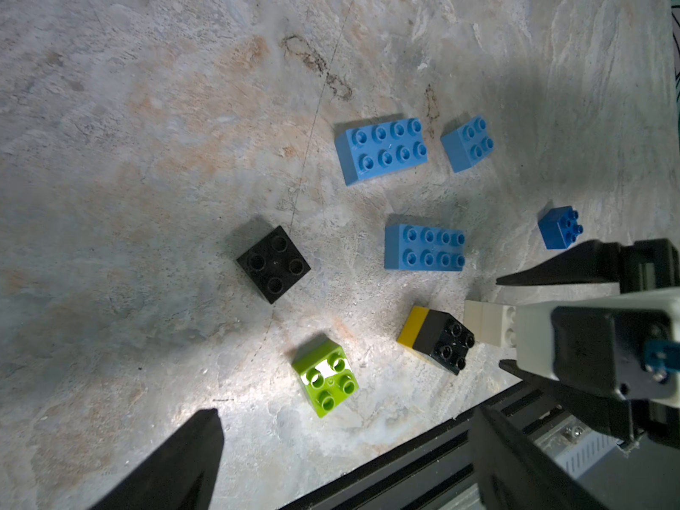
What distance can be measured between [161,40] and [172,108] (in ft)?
0.118

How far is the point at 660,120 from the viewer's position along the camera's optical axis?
441mm

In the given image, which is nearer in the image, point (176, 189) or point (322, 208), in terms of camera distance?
point (176, 189)

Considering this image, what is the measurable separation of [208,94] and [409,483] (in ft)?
0.984

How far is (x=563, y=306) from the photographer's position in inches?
5.12

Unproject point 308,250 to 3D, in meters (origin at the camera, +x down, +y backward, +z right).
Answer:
(-0.003, -0.198, -0.022)

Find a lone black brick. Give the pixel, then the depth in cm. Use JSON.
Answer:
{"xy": [272, 263], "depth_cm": 16.8}

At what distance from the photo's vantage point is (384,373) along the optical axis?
0.221 meters

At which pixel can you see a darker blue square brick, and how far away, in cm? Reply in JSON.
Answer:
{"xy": [559, 227], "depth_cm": 28.9}

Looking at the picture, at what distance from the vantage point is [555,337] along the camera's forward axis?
130 millimetres

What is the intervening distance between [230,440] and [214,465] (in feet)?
0.323

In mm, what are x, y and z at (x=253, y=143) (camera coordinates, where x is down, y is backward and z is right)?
(-66, -184, -55)

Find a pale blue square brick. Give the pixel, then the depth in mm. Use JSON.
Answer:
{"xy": [468, 143], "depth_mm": 237}

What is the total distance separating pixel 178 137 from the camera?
0.548 ft

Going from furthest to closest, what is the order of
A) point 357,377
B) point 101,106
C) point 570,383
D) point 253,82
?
1. point 357,377
2. point 253,82
3. point 101,106
4. point 570,383

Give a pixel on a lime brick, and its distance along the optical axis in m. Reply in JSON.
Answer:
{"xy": [326, 381], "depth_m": 0.180}

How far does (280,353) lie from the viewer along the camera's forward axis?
0.188 m

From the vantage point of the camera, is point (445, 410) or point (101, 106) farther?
point (445, 410)

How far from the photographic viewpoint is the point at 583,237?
34.2 centimetres

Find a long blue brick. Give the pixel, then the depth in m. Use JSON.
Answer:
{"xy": [381, 150], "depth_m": 0.201}

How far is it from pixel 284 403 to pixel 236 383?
0.035 meters

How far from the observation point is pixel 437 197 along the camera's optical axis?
24.7cm
